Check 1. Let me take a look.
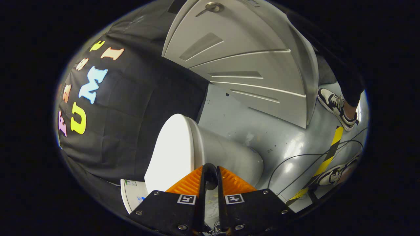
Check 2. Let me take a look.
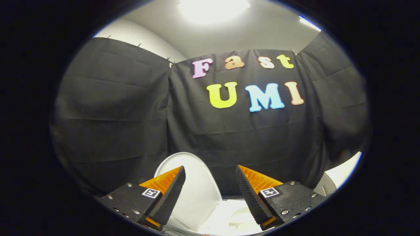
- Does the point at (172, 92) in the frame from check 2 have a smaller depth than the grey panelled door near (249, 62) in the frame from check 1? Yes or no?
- No.
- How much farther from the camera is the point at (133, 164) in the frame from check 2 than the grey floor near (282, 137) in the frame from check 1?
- 27.9 centimetres.
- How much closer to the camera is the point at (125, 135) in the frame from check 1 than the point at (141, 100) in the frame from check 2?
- 16.1 centimetres.
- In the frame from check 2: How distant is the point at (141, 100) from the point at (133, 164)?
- Around 71.8 centimetres.
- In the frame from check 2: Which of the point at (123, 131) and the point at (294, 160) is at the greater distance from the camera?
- The point at (294, 160).
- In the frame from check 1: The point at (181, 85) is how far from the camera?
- Around 102.1 centimetres.
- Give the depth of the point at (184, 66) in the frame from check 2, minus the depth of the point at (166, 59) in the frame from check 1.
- 51.1 centimetres.
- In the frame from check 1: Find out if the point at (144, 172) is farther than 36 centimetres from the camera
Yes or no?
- Yes.
